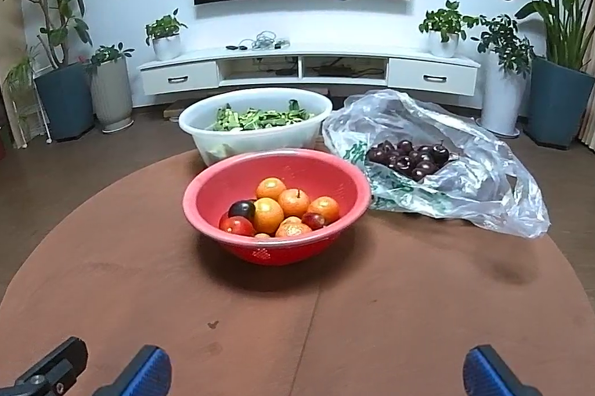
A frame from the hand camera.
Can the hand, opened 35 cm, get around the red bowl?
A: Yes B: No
A
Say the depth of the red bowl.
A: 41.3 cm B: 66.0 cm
A
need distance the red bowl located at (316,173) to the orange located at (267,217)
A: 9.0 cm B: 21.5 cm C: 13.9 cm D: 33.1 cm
A
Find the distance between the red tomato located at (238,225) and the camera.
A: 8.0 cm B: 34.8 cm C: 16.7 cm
B
